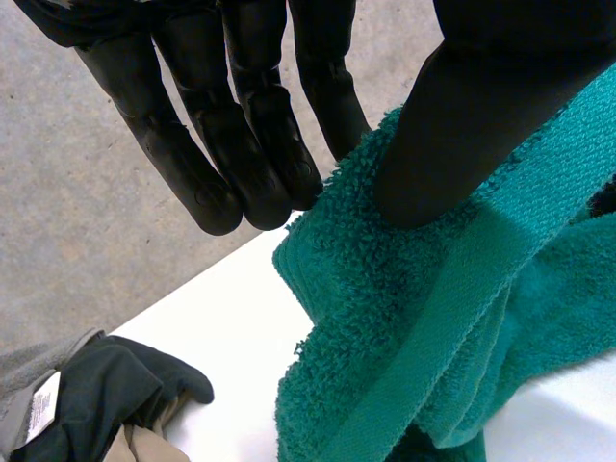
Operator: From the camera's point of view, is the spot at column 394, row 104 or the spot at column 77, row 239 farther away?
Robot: Looks like the spot at column 394, row 104.
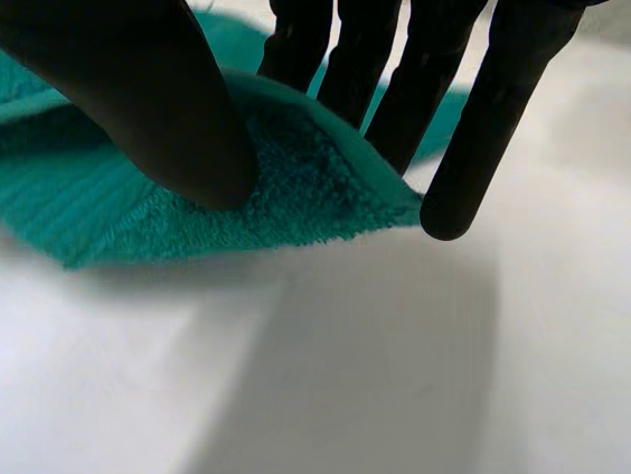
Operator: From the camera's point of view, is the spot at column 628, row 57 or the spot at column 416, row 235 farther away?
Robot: Looks like the spot at column 628, row 57.
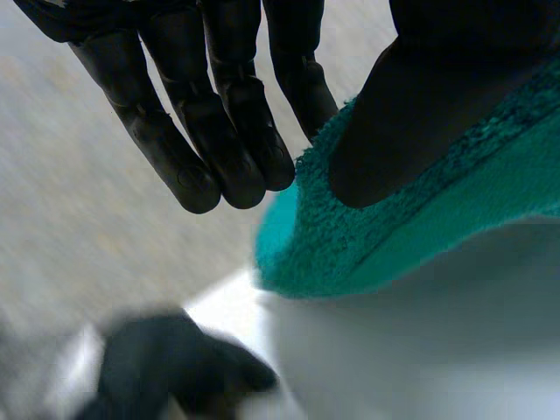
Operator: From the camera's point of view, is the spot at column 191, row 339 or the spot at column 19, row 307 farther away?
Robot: Looks like the spot at column 19, row 307.
